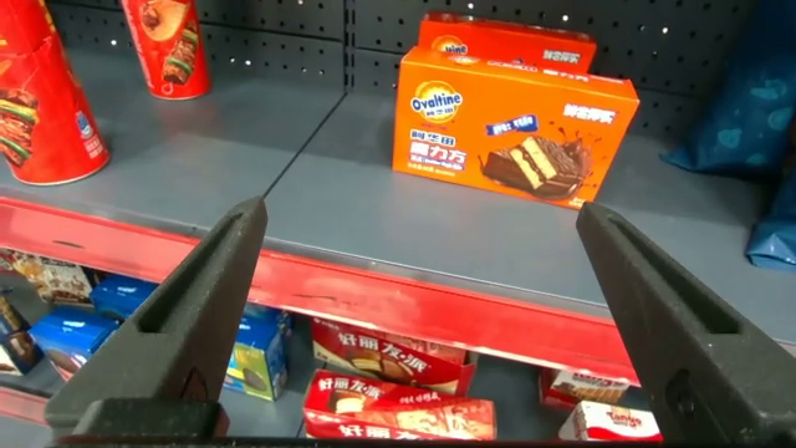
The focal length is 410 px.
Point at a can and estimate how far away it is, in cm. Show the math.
Location: (162, 19)
Edges: (138, 53), (202, 39)
Apparent size = √((202 - 138)² + (53 - 39)²) = 66 px
True size ≈ 6.6 cm
Depth = focal length × true size / apparent size = 410 × 6.6 / 66 = 41.0 cm
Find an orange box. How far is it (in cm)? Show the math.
Location: (510, 128)
Edges: (395, 112), (617, 146)
Apparent size = √((617 - 395)² + (146 - 112)²) = 225 px
True size ≈ 17.6 cm
Depth = focal length × true size / apparent size = 410 × 17.6 / 225 = 32.1 cm
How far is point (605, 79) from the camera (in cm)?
30.7
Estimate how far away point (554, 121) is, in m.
0.31
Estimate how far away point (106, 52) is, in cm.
51.0
